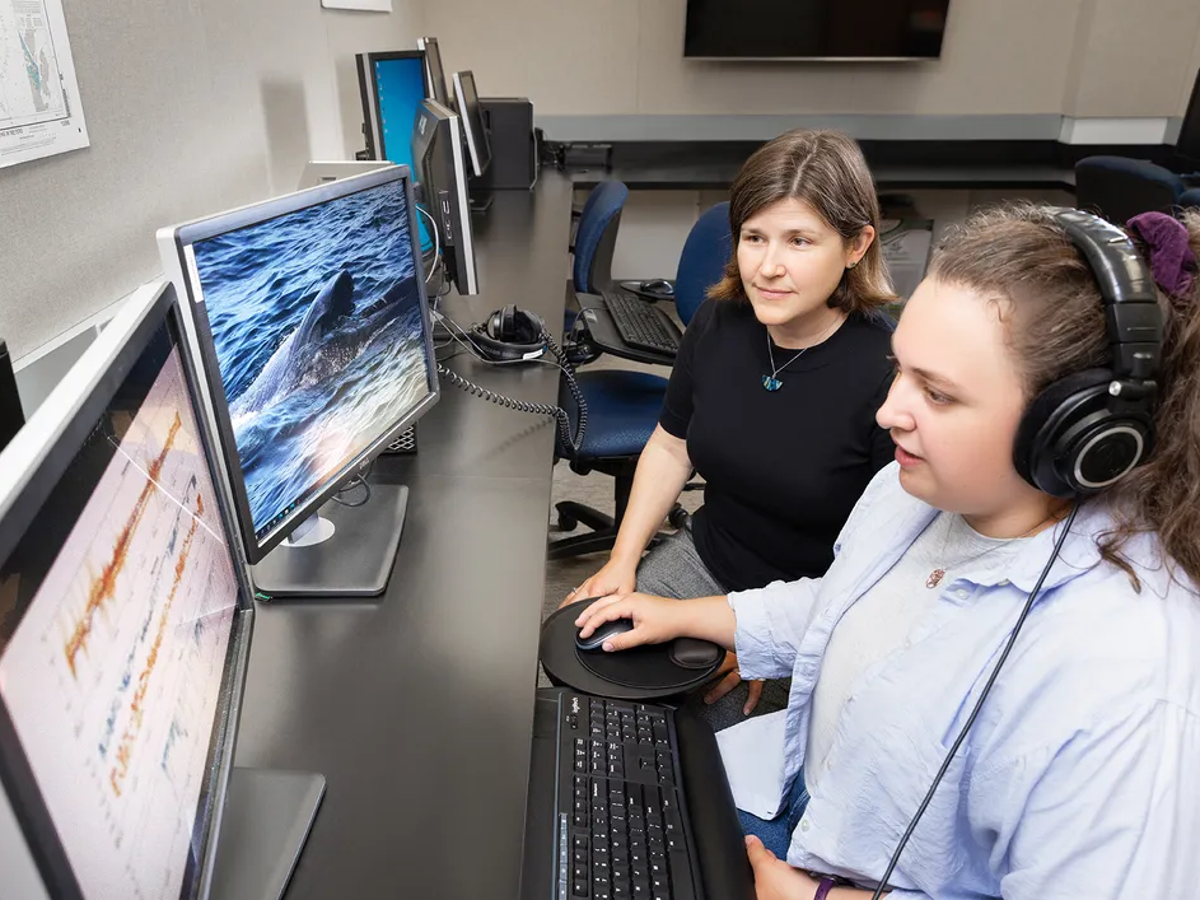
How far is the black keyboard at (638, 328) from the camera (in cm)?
226.0
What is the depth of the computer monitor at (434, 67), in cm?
251.8
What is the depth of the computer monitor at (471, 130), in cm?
306.1
